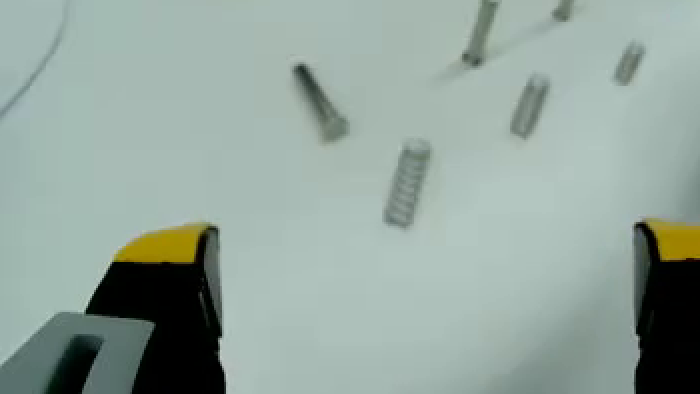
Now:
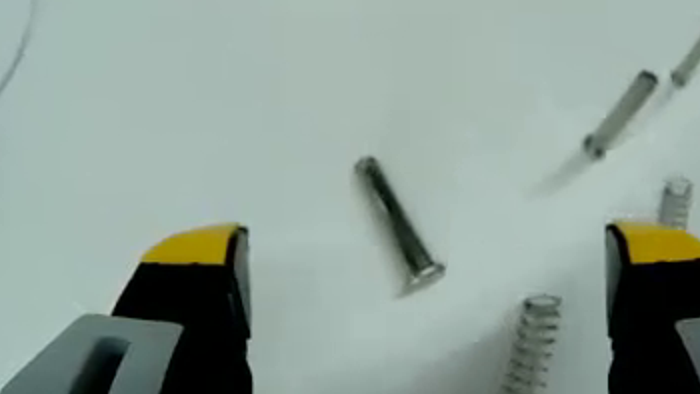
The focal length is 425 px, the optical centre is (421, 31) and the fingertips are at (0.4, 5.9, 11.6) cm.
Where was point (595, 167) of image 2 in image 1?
[474, 71]
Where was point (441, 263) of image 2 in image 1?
[344, 117]
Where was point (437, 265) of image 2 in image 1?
[340, 117]
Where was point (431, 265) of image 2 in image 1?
[336, 116]
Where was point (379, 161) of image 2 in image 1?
[308, 67]
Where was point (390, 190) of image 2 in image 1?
[314, 80]
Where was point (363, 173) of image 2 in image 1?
[295, 71]
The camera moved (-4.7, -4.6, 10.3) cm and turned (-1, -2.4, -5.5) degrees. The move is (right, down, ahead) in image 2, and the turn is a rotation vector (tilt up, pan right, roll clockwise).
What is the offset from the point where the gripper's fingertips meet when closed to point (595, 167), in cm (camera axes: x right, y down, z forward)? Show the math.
Same point in image 1: (474, 71)
Lens distortion: too large to triangulate
Depth ≈ 20.6 cm
Right of the camera ≈ 9.3 cm
Down from the camera ≈ 7.3 cm
Offset = (right, down, depth) - fingertips = (9.3, 7.3, 20.6) - (0.4, 5.9, 11.6) = (8.9, 1.4, 9.0) cm
Between the fingers? no
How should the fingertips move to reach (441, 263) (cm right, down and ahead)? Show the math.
Same point in image 1: (344, 117)
Lens distortion: too large to triangulate
Depth ≈ 15.1 cm
Right of the camera ≈ 0.8 cm
Down from the camera ≈ 9.2 cm
Offset = (right, down, depth) - fingertips = (0.8, 9.2, 15.1) - (0.4, 5.9, 11.6) = (0.4, 3.3, 3.5) cm
Between the fingers? no
